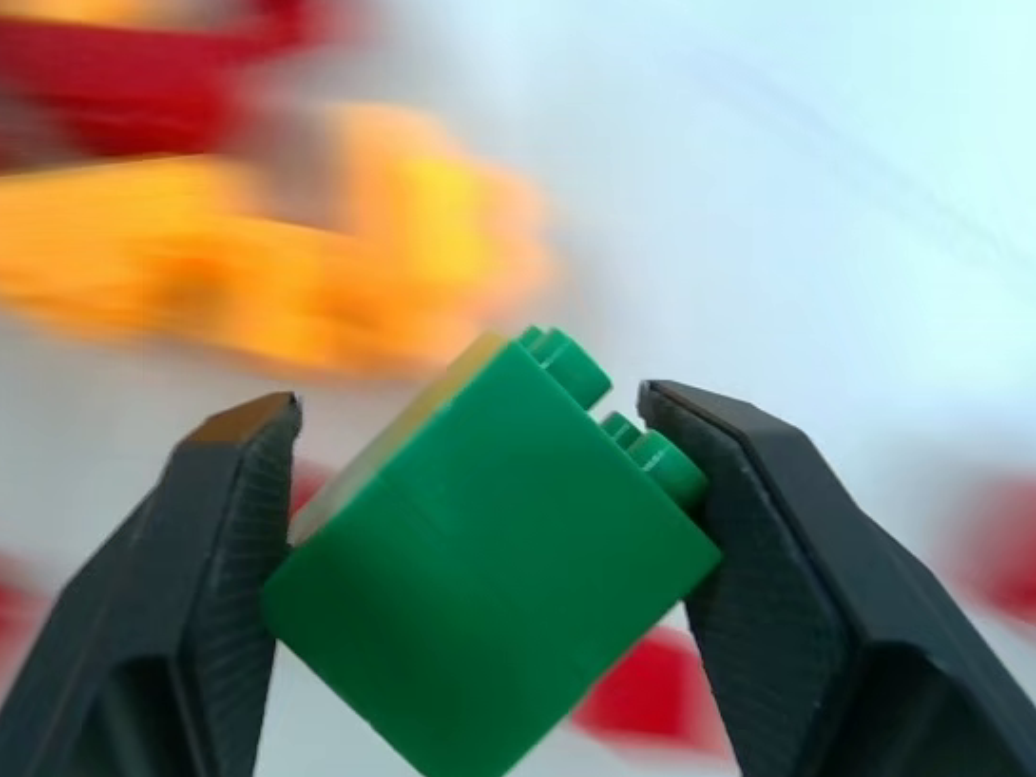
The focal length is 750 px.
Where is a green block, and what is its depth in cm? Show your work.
Location: (504, 540)
Endpoints: (345, 699), (628, 422)
Apparent span = sqrt((628 - 345)**2 + (699 - 422)**2) = 396 px
True span ~ 4.4 cm
Distance = focal length * true span / apparent span = 750 * 4.4 / 396 = 8.3 cm
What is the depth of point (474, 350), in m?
0.09
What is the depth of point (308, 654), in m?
0.08
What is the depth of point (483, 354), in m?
0.09
